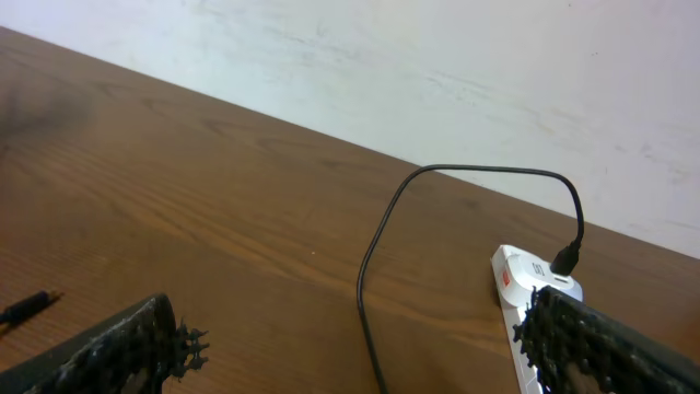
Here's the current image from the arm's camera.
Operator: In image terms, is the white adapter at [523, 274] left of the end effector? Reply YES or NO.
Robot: NO
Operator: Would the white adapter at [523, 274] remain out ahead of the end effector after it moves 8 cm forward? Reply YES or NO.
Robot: YES
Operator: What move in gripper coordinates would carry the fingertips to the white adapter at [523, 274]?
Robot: right 16.2 cm, down 13.1 cm, forward 19.7 cm
